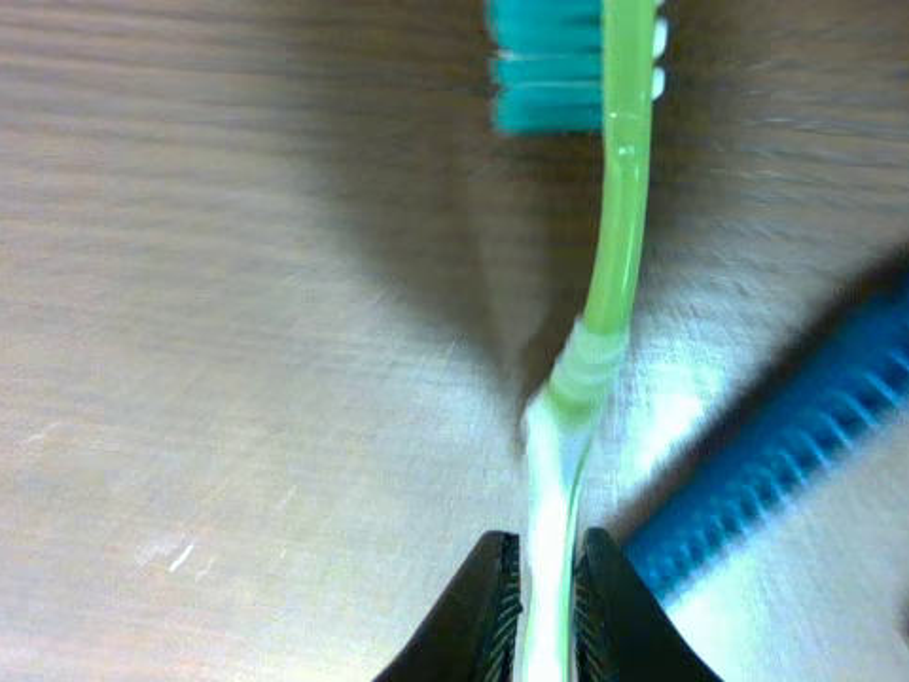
Question: side-to-side offset of the toothbrush near (606, 247) from fingertips
(in cm)
Answer: 1.1 cm to the right

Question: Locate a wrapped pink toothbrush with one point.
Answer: not found

